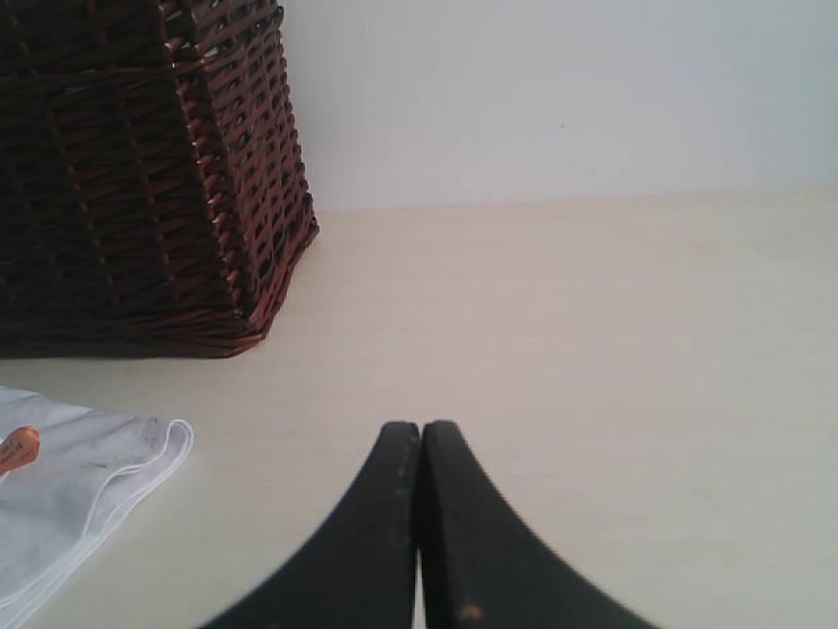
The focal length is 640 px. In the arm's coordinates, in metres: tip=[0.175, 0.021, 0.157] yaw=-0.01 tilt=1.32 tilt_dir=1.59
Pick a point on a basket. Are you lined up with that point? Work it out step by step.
Basket: pixel (131, 184)
Spot straight below the gripper: below the picture
Error right in the picture ≈ -0.191 m
Error up in the picture ≈ 0.303 m
Picture right, in the arm's axes = (cos(yaw), sin(yaw)) = (cos(-0.01), sin(-0.01)) = (1.000, -0.010)
Picture up, in the arm's axes = (-sin(yaw), cos(yaw)) = (0.010, 1.000)
Move = error right × picture right + error up × picture up = -0.191 × (1.000, -0.010) + 0.303 × (0.010, 1.000) = (-0.188, 0.305) m
New position = tip + move = (0.175, 0.021) + (-0.188, 0.305) = (-0.013, 0.326) m
Length of the move = √((-0.188)² + 0.305²) = 0.358 m
Lined up (within 0.02 m)? 0.358 ≥ 0.02, so no
